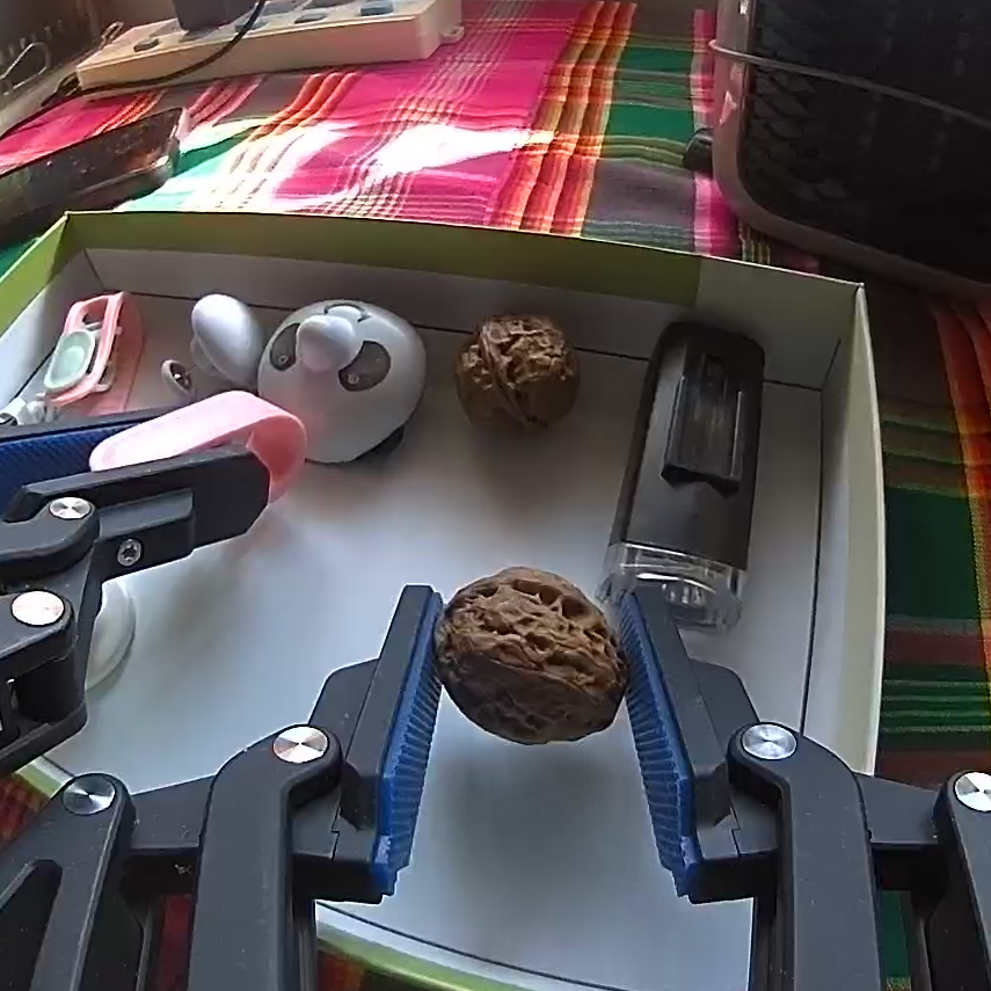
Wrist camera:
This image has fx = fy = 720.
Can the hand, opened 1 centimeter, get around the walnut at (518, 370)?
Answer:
no
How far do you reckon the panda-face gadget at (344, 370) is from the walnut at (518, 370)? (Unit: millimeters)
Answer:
Best guess: 41 millimeters.
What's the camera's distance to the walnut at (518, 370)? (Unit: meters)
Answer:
The depth is 0.151 meters.
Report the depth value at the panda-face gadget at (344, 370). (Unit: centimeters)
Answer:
Close to 15.9 centimeters.
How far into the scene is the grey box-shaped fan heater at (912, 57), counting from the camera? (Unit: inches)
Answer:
That's 5.7 inches.
